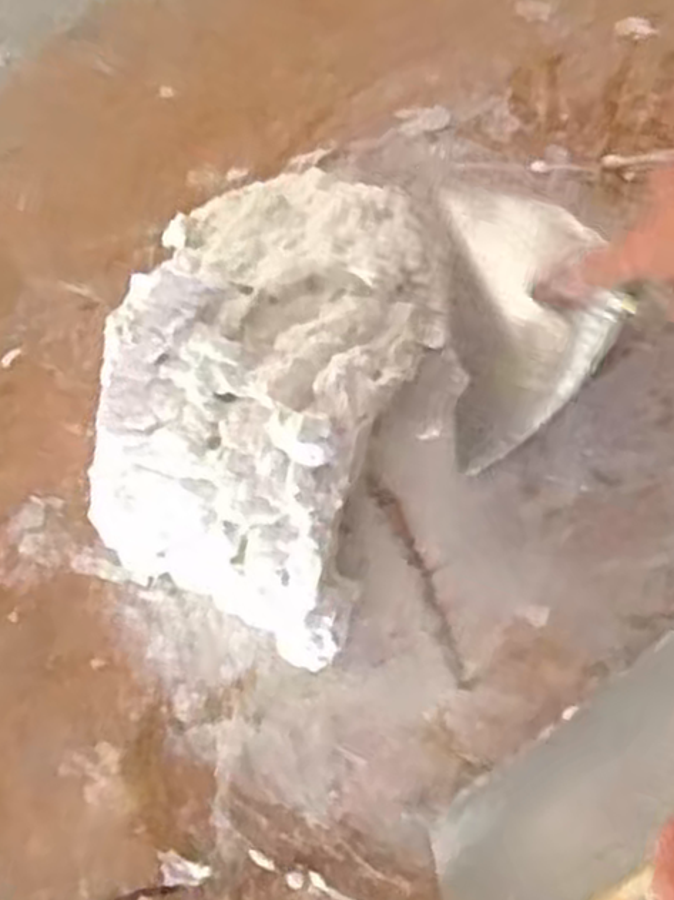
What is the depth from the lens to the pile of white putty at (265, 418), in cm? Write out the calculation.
Edges: (335, 171), (191, 598)
Real span across the line of sight: about 20.8 cm
Span in pixels = sqrt((335 - 191)^2 + (598 - 171)^2) = 451 px
Focal length: about 1090 px
Distance = focal length * real span / span in pixels = 1090 * 20.8 / 451 = 50.3 cm
